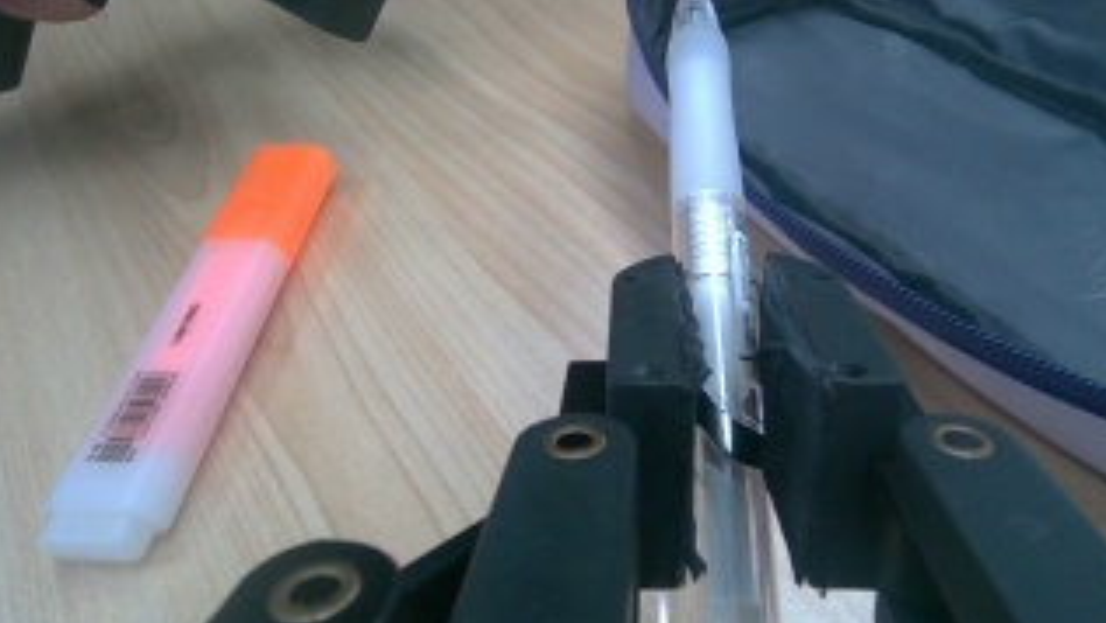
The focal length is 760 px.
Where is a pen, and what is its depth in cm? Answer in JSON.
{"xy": [113, 502], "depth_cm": 15.7}
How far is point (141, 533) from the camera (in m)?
0.159
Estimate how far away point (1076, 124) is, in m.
0.221
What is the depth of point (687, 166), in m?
0.107
